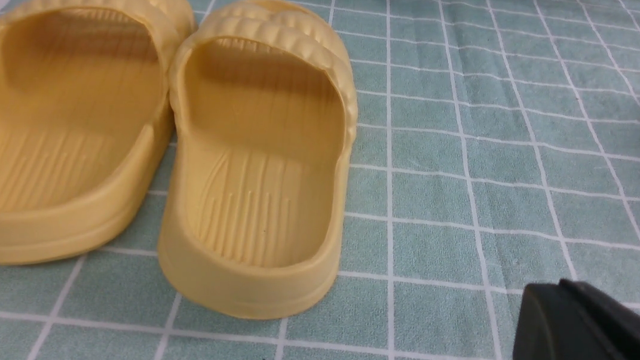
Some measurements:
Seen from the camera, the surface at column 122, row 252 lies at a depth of two hundred fifty-nine millimetres.
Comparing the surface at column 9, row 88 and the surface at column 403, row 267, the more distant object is the surface at column 9, row 88.
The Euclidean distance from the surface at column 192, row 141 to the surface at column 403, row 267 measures one hundred twenty-eight millimetres.
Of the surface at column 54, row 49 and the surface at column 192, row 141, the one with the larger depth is the surface at column 54, row 49.
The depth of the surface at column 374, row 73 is three hundred ninety-four millimetres.
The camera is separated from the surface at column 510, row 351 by two hundred thirty-four millimetres.
